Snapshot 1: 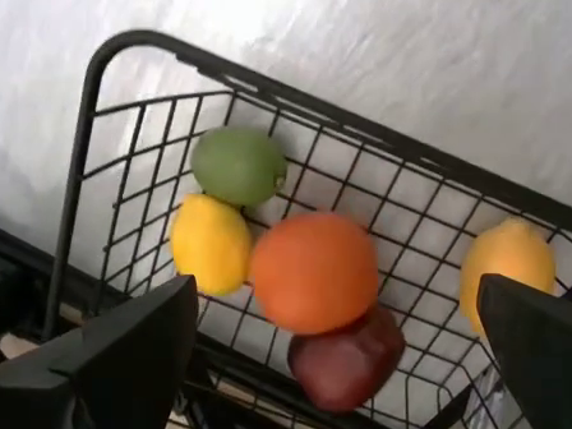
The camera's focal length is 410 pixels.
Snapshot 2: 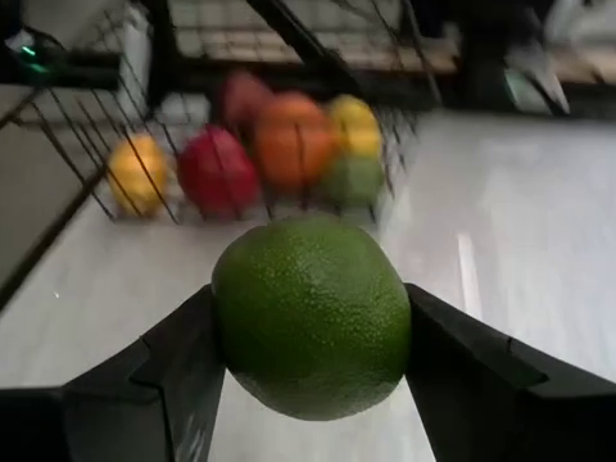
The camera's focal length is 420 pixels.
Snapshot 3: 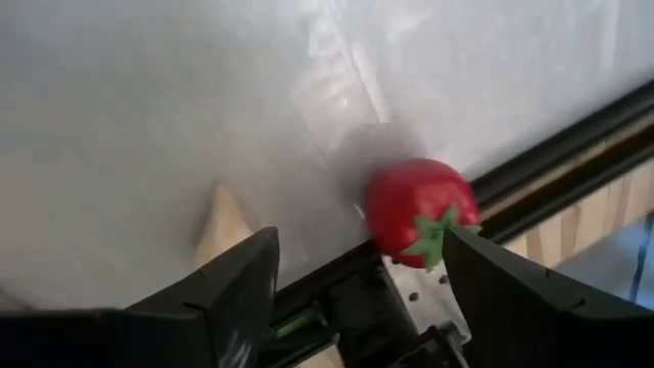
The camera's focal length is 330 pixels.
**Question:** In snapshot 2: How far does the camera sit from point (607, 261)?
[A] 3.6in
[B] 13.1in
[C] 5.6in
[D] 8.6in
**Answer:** B

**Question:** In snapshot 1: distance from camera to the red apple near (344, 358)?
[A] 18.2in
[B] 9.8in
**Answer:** B

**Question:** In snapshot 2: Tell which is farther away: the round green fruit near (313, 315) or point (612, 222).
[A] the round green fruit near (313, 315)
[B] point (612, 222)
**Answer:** B

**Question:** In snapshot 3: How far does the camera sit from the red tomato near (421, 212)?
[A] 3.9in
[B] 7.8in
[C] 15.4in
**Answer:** B

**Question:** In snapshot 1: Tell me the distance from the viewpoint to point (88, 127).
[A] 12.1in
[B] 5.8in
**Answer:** B

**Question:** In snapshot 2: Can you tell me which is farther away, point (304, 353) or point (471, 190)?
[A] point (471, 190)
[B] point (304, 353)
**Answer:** A

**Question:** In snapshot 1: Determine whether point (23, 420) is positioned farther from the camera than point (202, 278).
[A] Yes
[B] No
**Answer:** B

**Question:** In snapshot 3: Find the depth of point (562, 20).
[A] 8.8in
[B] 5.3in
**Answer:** A

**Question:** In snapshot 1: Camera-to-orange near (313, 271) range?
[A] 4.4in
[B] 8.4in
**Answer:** B

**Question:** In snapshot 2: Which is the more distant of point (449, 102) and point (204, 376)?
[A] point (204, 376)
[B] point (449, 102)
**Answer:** B

